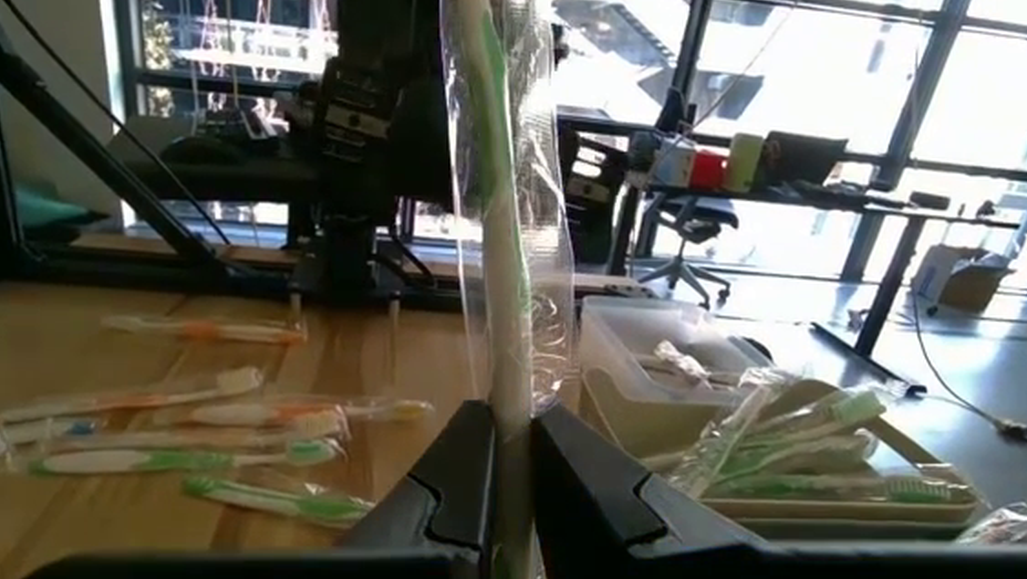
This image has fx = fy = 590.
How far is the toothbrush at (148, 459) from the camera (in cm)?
36.1
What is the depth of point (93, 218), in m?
3.19
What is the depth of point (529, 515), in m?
0.10
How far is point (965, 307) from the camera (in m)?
3.60
